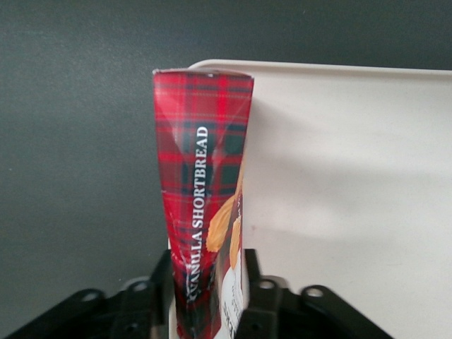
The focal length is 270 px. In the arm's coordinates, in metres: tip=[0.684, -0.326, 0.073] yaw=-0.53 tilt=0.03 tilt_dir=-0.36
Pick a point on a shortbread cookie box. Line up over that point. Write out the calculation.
Shortbread cookie box: pixel (205, 212)
Going straight down, the gripper lands at: (207, 260)
Offset right in the image ~ 0.002 m
Offset up in the image ~ 0.045 m
Image right, in the arm's axes = (cos(yaw), sin(yaw)) = (cos(-0.53), sin(-0.53)) = (0.863, -0.506)
Image up, in the arm's axes = (-sin(yaw), cos(yaw)) = (0.506, 0.863)
Move = offset right * image right + offset up * image up = 0.002 * (0.863, -0.506) + 0.045 * (0.506, 0.863) = (0.024, 0.038) m
New position = tip + move = (0.684, -0.326) + (0.024, 0.038) = (0.708, -0.288) m
Length of the move = sqrt(0.024**2 + 0.038**2) = 0.045 m
Lined up to begin with (within 0.02 m)? 0.045 >= 0.02, so no
